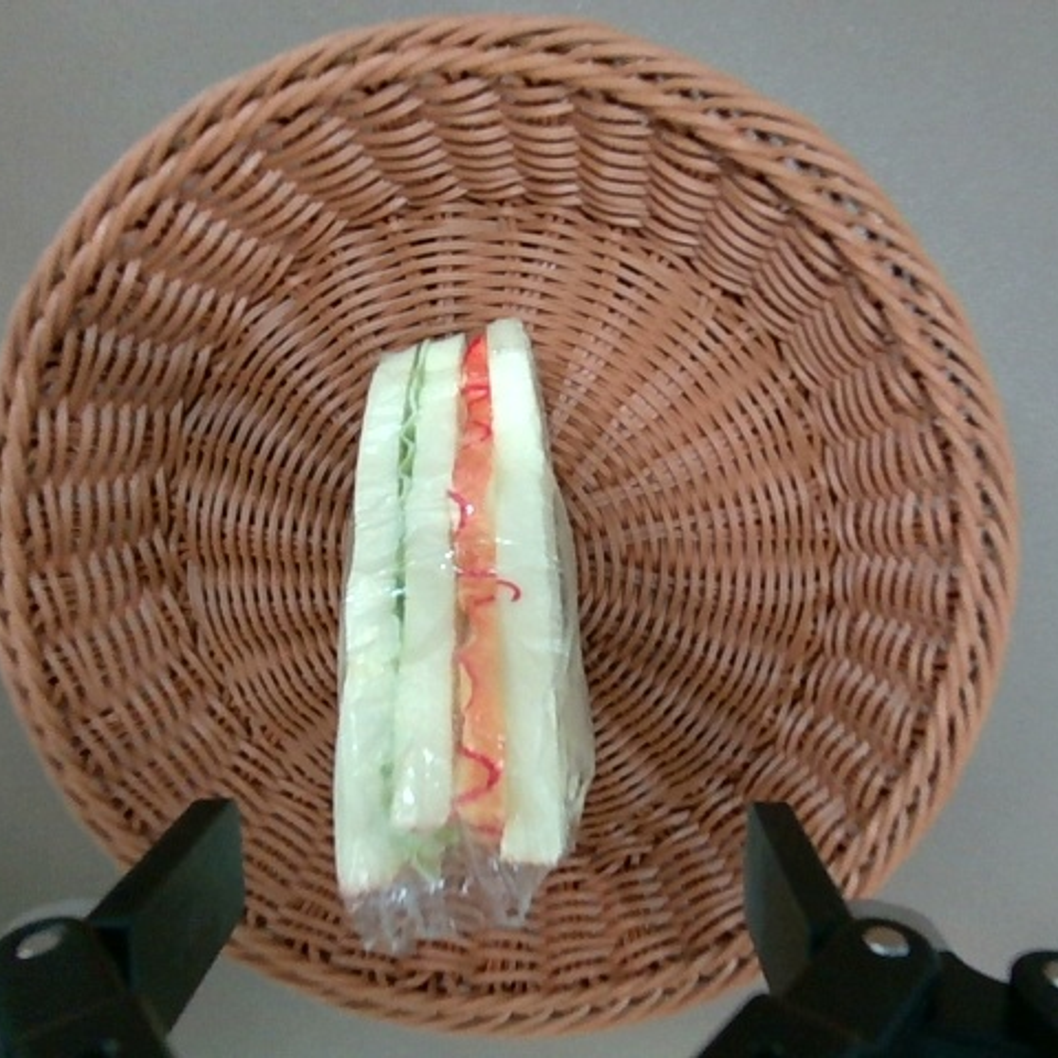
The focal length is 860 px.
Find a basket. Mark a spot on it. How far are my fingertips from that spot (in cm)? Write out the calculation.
Where the fingertips would meet: at (500, 814), depth: about 16.3 cm
Basket: at (803, 441), depth: about 26.9 cm
Ahead = object depth - fingertip depth = 26.9 - 16.3 = 10.6 cm
Right of the fingertips: about 8.8 cm
Down from the fingertips: about -8.3 cm
Straight-line distance = sqrt(ahead^2 + right^2 + down^2) = sqrt(10.6^2 + 8.8^2 + (-8.3)^2) = 16.1 cm
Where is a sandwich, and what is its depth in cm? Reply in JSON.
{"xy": [450, 642], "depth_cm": 19.3}
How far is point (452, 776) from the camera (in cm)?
17.9
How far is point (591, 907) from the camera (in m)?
0.284
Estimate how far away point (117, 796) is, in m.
0.266
